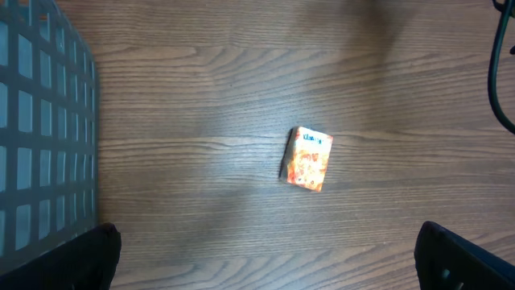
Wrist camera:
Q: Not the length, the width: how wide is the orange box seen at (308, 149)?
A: 55 mm
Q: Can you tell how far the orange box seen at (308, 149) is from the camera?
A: 336 mm
